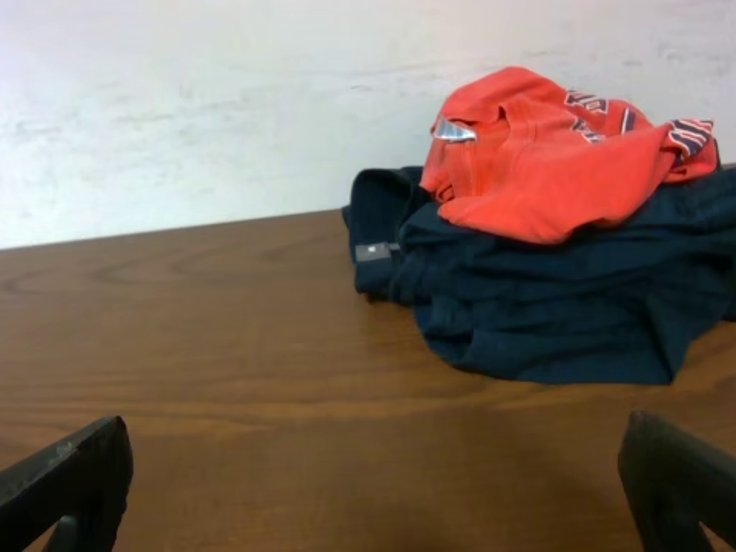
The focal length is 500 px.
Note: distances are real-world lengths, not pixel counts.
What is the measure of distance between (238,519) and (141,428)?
11.3cm

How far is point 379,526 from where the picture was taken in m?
0.259

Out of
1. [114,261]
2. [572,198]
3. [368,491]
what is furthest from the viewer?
[114,261]

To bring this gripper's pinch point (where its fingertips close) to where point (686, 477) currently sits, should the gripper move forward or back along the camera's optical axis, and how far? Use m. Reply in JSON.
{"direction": "back", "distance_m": 0.019}

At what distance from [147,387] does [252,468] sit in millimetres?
128

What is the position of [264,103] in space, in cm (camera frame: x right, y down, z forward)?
(-11.6, -19.4, 56.0)

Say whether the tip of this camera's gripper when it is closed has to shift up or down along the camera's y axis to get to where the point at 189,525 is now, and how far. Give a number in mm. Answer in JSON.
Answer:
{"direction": "down", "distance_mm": 103}

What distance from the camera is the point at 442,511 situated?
10.27 inches

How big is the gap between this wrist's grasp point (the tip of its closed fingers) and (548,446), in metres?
0.227

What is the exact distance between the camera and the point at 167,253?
0.580 metres

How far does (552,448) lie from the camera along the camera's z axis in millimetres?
285

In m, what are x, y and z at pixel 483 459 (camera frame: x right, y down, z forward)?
(0.067, 0.105, 0.285)

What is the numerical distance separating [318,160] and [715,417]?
45.9cm

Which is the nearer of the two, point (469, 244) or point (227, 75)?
point (469, 244)

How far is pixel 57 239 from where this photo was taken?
2.147 ft

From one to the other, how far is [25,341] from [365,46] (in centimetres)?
44.3

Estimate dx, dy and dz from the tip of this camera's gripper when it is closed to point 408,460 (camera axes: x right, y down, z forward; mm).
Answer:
(23, 74, 196)

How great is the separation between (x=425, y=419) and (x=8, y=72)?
23.07 inches

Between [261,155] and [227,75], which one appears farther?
[261,155]

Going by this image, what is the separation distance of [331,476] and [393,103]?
41.2 centimetres

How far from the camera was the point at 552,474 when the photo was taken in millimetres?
271

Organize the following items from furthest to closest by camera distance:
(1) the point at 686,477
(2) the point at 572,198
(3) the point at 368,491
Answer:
(2) the point at 572,198 → (3) the point at 368,491 → (1) the point at 686,477

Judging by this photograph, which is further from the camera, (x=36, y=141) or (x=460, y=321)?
(x=36, y=141)

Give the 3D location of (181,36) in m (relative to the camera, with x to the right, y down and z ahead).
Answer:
(-0.198, -0.255, 0.525)

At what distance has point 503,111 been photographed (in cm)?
44.8

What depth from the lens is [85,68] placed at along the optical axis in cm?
54.4

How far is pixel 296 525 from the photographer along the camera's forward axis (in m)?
0.265
